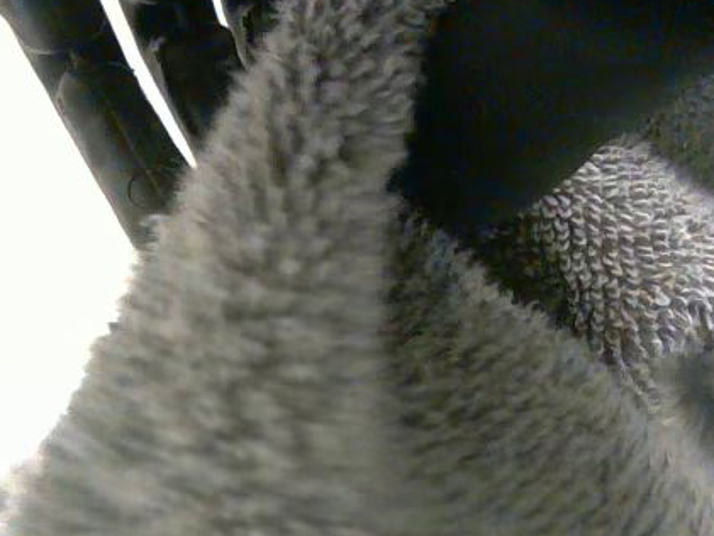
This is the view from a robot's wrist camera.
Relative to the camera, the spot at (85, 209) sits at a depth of 24.4 inches.
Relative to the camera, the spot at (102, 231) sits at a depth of 24.8 inches.
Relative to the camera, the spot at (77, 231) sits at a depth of 24.6 inches.
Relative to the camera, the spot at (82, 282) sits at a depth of 25.1 inches.
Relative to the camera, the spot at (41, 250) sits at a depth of 24.6 inches.
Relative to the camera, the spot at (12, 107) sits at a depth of 23.1 inches.
